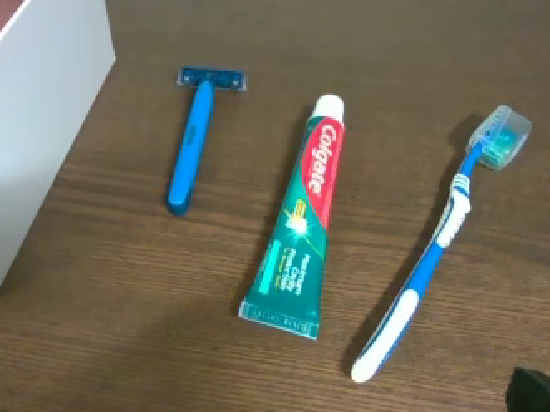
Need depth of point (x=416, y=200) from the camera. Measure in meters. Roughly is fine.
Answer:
Estimated at 0.29 meters.
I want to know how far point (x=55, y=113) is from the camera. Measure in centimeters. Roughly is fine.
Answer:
The depth is 28 centimeters.
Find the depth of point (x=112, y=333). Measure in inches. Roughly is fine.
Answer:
Its depth is about 9 inches.
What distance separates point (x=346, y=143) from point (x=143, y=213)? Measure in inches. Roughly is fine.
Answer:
Approximately 5 inches.
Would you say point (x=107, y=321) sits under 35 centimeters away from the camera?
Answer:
Yes
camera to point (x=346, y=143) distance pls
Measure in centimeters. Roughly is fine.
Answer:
Its depth is about 32 centimeters.
